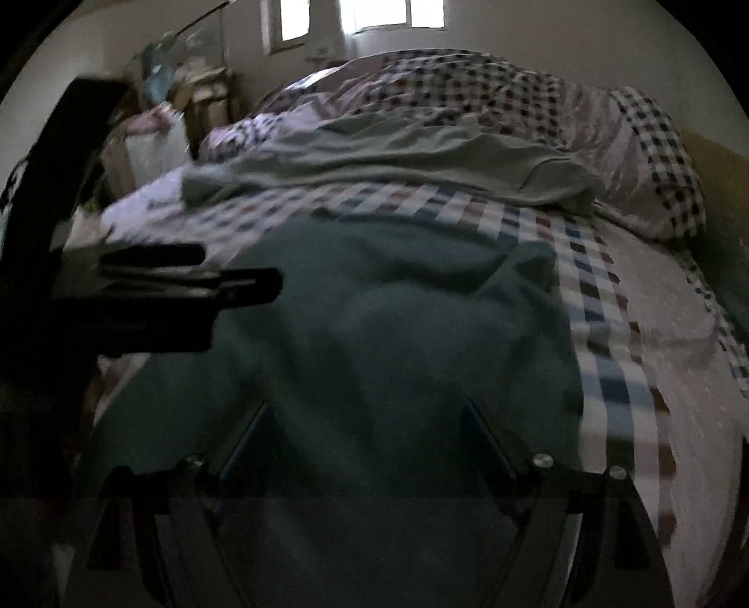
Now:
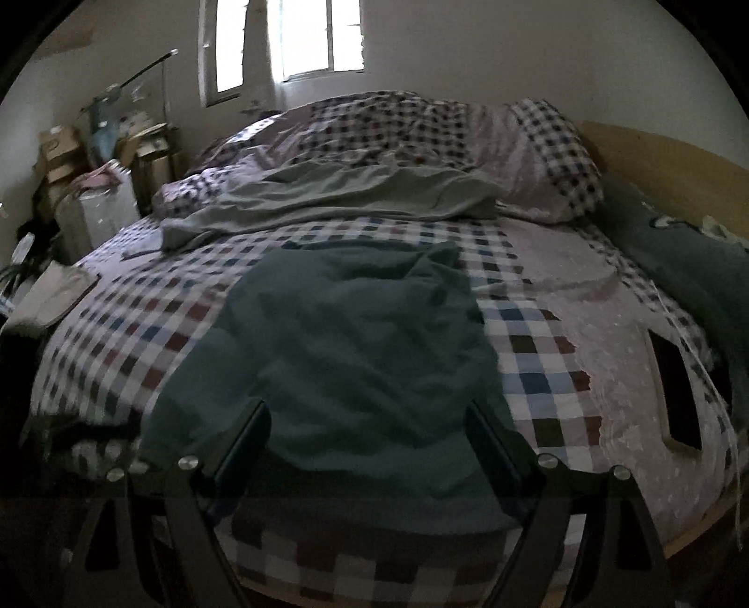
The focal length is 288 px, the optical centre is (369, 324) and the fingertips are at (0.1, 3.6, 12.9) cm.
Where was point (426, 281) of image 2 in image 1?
[509, 315]
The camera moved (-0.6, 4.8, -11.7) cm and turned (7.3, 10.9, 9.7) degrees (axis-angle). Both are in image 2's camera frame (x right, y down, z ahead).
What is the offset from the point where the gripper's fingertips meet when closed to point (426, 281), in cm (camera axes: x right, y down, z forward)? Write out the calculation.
Match in image 1: (509, 315)
Lens distortion: small
With the camera's turn undone = (509, 315) rotated by (-7.3, -10.9, -9.7) degrees = (446, 334)
Parallax in y = 334 - 281 = 53 px
Pixels from centre = 334 - 324 = 10 px
Depth = (focal length * move down - pixels from centre * move ahead) / parallax = (288 * 4.8 - 10 * (-11.7)) / 53 = (1382.4 - (-117)) / 53 = 1499.4 / 53 = 28.3 cm
Right of the camera ≈ 5.8 cm
Down from the camera ≈ -4.3 cm
From the fingertips = (right, down, depth) - fingertips = (5.8, -4.3, 28.3) - (0.1, 3.6, 12.9) = (5.7, -7.9, 15.4) cm
If I closed now, would that point be between the fingertips? no
